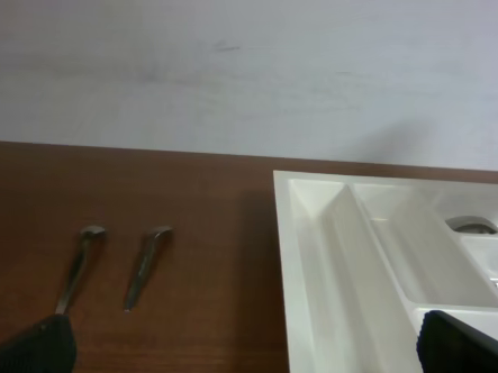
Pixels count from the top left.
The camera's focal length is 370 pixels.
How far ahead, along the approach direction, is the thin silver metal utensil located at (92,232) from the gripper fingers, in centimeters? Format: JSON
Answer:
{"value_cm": 28.1}
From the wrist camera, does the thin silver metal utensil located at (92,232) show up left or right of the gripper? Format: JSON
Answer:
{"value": "left"}
